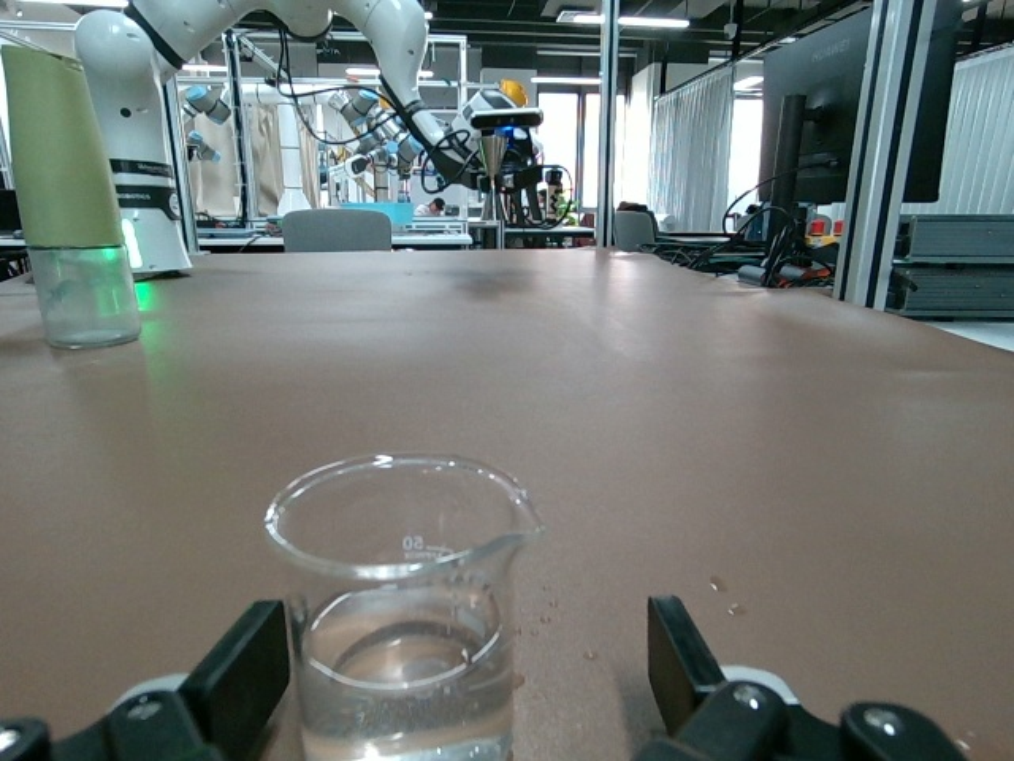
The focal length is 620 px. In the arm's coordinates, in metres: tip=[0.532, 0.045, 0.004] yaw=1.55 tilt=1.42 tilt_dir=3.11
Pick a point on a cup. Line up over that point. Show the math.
Cup: at (400, 546)
Going straight down, the gripper lands at: (470, 647)
Offset right in the image: about -0.028 m
Offset up in the image: about 0.056 m
Image right, in the arm's axes = (cos(yaw), sin(yaw)) = (cos(1.55), sin(1.55)) = (0.021, 1.000)
Image up, in the arm's axes = (-sin(yaw), cos(yaw)) = (-1.000, 0.021)
Move = offset right * image right + offset up * image up = -0.028 * (0.021, 1.000) + 0.056 * (-1.000, 0.021) = (-0.057, -0.027) m
Goal = tip + move = (0.532, 0.045) + (-0.057, -0.027) = (0.475, 0.018) m
Length of the move = sqrt((-0.057)^2 + (-0.027)^2) = 0.063 m
Lined up before the move (within 0.02 m)? 0.063 >= 0.02, so no
